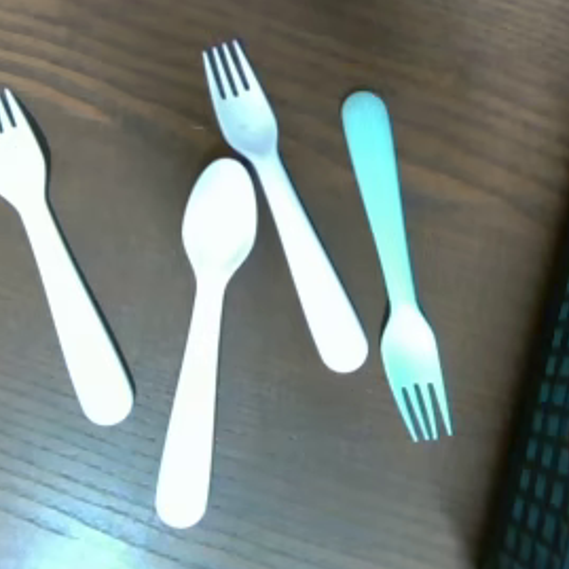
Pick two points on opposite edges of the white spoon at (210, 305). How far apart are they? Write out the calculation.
Physical size ≈ 16.0 cm
Edges: (189, 524), (225, 160)
Size in the image = √((225 - 189)² + (524 - 160)²) = 366 px
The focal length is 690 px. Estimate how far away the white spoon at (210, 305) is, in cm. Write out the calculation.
Distance from the camera = focal length × physical size / size in the image = 690 × 16.0 / 366 = 30.2 cm
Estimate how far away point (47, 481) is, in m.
0.295
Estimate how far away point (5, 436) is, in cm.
29.6
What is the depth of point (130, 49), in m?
0.328
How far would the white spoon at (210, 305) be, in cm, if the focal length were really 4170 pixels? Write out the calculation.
Distance from the camera = focal length × physical size / size in the image = 4170 × 16.0 / 366 = 182.3 cm
